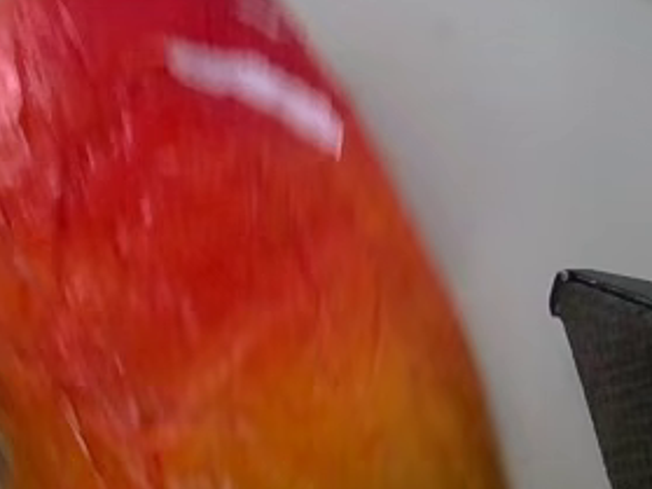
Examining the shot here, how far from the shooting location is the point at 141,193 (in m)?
0.094

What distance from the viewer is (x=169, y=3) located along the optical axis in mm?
110

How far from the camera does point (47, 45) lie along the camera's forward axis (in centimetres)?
10.2

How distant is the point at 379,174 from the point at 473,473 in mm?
36

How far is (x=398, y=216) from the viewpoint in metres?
0.108

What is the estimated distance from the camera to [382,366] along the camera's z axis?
91mm

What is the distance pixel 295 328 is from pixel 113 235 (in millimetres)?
20

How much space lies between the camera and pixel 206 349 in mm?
84

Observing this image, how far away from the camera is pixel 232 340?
86 mm

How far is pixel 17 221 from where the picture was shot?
0.091m

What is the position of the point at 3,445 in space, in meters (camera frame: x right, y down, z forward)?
(-0.031, 0.019, 0.085)

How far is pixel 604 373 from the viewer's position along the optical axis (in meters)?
0.099

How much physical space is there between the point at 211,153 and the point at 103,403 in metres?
0.031

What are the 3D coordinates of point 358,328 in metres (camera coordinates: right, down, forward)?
(0.003, 0.008, 0.093)

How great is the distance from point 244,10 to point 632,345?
58 millimetres

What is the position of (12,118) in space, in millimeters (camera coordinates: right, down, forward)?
(-34, -14, 97)

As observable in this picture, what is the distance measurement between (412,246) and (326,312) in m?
0.018
